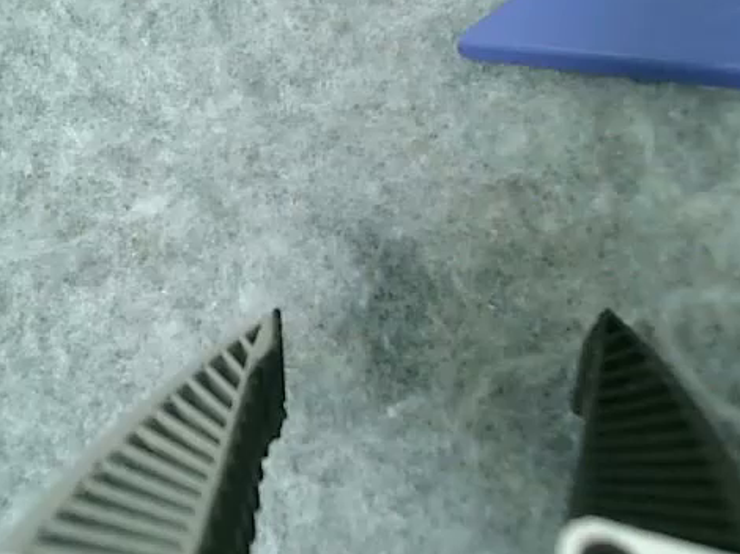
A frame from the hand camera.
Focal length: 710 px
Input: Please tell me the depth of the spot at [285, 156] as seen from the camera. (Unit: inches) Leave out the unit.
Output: 6.0
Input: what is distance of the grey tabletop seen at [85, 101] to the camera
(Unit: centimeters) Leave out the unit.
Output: 16.7
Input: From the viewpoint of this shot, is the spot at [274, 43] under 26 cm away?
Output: yes
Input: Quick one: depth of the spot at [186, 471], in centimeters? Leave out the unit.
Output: 8.8
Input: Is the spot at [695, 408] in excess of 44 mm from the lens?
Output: yes
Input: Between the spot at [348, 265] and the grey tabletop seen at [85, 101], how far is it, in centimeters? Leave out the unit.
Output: 7.8
